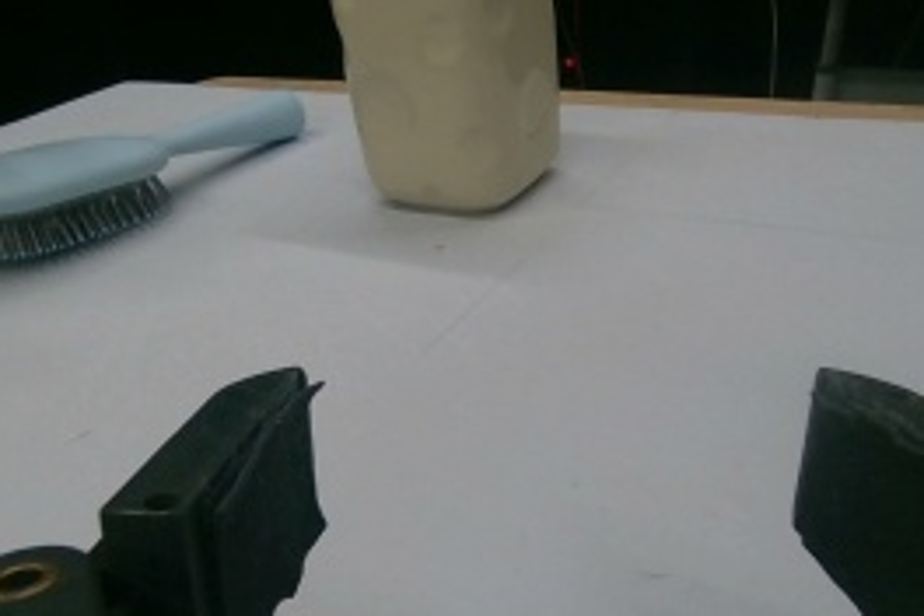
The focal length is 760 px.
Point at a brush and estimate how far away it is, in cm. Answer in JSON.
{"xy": [36, 201], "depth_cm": 34.2}
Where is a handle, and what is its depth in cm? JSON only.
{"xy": [267, 120], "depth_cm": 46.8}
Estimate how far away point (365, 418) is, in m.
0.239
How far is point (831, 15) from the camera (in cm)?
139.9
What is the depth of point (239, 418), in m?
0.084
